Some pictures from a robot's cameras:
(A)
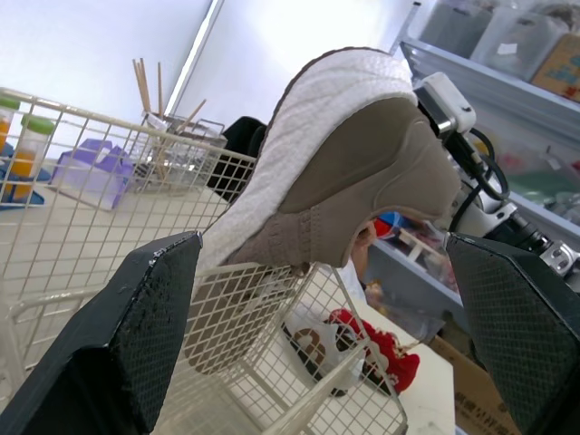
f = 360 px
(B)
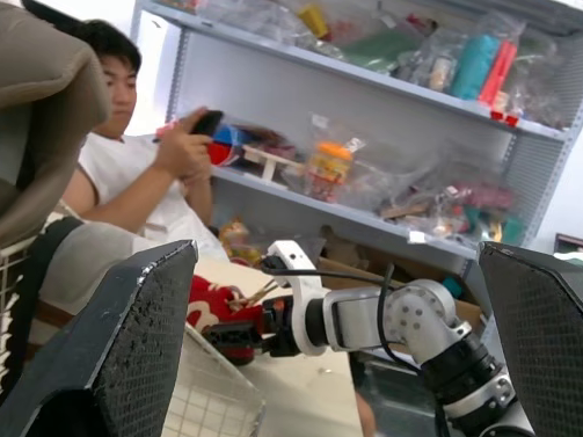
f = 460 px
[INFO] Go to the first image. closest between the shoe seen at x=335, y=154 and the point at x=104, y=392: The point at x=104, y=392
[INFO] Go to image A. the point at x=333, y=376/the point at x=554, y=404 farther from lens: The point at x=333, y=376
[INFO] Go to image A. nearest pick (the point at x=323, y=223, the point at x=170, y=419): The point at x=323, y=223
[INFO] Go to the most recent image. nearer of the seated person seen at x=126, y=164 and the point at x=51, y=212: The point at x=51, y=212
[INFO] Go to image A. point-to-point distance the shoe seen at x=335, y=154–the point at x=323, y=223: 4.5cm
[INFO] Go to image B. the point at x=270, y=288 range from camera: 50.4cm
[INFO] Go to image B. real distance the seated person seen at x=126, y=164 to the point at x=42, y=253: 84.7cm
